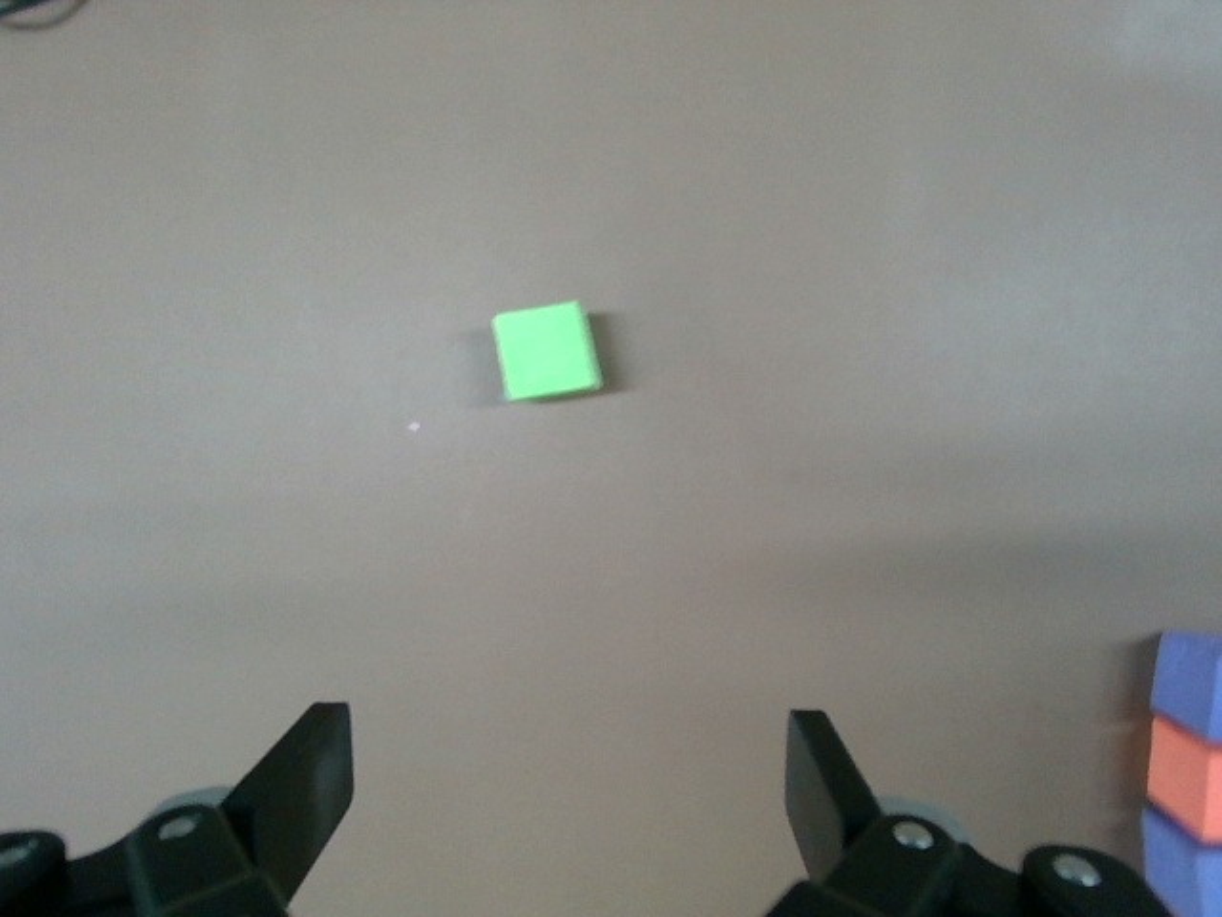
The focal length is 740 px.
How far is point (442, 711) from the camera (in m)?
0.60
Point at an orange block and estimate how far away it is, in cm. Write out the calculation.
Position in the image: (1186, 765)
Endpoints: (1184, 728), (1184, 828)
Apparent size = 828 - 728 = 100 px
Physical size ≈ 7.2 cm
Depth = focal length * physical size / apparent size = 740 * 7.2 / 100 = 53.3 cm
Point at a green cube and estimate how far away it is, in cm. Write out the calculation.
Position in the image: (545, 344)
Endpoints: (501, 359), (592, 344)
Apparent size = sqrt((592 - 501)^2 + (359 - 344)^2) = 92 px
Physical size ≈ 6.3 cm
Depth = focal length * physical size / apparent size = 740 * 6.3 / 92 = 50.7 cm
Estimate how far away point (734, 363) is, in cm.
55.9
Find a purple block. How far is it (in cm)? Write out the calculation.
Position in the image: (1186, 696)
Endpoints: (1186, 633), (1186, 726)
Apparent size = 726 - 633 = 93 px
Physical size ≈ 6.5 cm
Depth = focal length * physical size / apparent size = 740 * 6.5 / 93 = 51.7 cm
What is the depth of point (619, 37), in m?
0.55
